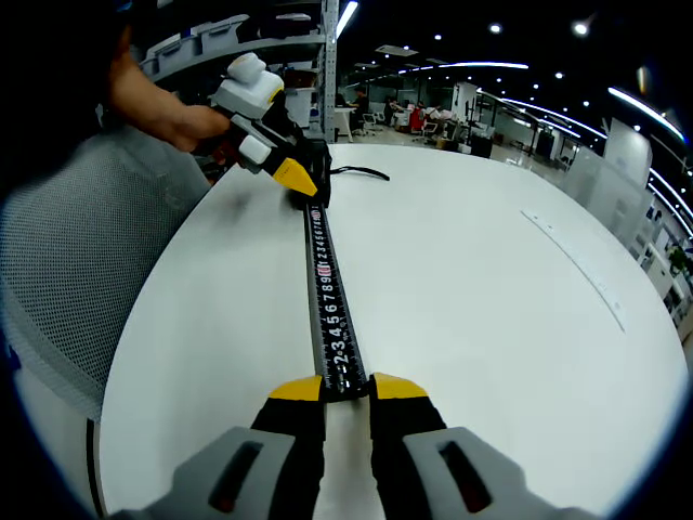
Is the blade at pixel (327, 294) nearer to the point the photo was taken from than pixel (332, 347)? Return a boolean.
false
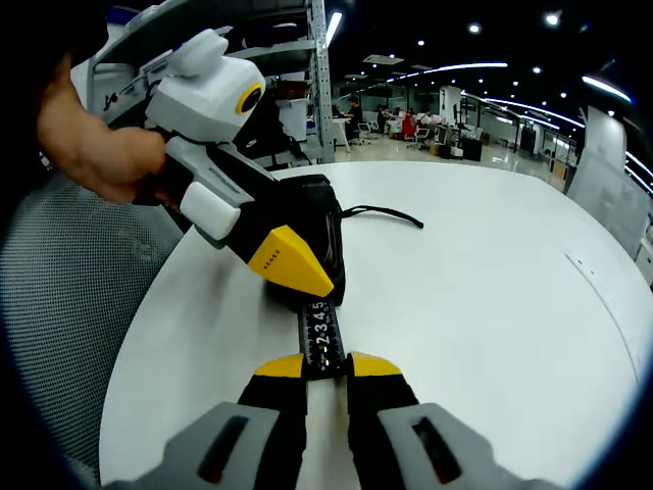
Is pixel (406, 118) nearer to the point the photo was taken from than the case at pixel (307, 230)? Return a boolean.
false
